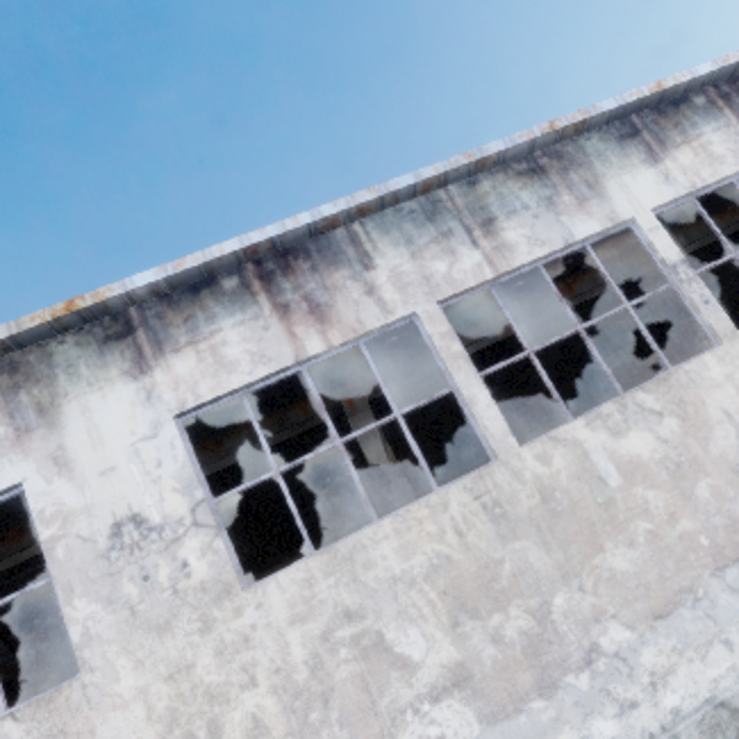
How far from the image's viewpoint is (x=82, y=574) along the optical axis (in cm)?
1003

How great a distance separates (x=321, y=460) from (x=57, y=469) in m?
12.2

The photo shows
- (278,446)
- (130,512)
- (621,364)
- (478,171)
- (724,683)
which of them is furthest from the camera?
(621,364)

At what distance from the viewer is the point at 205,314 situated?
447 inches

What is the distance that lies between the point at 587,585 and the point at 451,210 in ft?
20.4

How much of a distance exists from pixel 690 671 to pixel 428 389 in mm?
12992

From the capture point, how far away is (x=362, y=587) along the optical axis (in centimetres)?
969

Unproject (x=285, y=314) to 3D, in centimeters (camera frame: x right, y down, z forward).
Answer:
(-118, -84, 1128)

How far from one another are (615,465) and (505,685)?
129 inches

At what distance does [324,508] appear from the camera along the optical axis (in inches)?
1057

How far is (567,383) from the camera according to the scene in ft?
90.4

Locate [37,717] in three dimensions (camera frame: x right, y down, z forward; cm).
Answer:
(-373, 402, 943)

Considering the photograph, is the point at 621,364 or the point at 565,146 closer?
the point at 565,146

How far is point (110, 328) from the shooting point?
11.4m

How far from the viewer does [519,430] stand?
29267 mm

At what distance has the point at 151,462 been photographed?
1053cm

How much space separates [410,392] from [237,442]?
8.03 metres

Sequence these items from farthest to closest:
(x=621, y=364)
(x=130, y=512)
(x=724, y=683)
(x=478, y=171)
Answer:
(x=621, y=364) > (x=478, y=171) > (x=130, y=512) > (x=724, y=683)

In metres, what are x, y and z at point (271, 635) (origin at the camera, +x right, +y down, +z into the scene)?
(-1.14, 3.30, 9.56)

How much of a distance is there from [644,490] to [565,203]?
4.95 meters

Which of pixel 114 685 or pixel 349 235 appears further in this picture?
pixel 349 235

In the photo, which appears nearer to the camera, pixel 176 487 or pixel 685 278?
pixel 176 487

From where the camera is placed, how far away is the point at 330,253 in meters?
11.7
